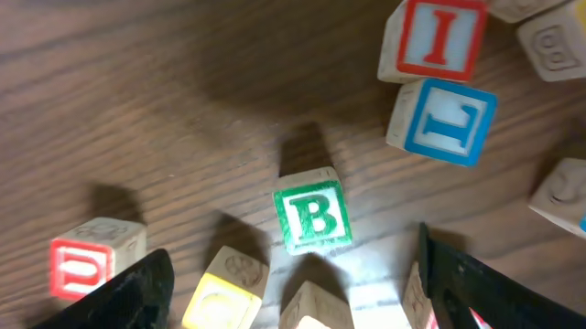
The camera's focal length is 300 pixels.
### Looking at this photo, is the yellow-topped cube at pixel column 220, row 297 farther from the camera than the spot at column 385, row 248? Answer yes or no.
no

### Looking at this photo, is the spot at column 257, row 244 farther from the camera than the spot at column 428, row 22? Answer yes or no.
yes

### Looking at this photo, is the spot at column 551, row 234 farther from the camera than the spot at column 578, row 175? Answer yes or no.
yes

### depth from camera for the spot at column 141, row 79
15.6 centimetres

### What distance separates the spot at column 175, row 136 from the camera?
16.0 centimetres

### Length of the straight line joining the spot at column 141, row 79 and the yellow-topped cube at pixel column 220, row 297?
11.8 centimetres

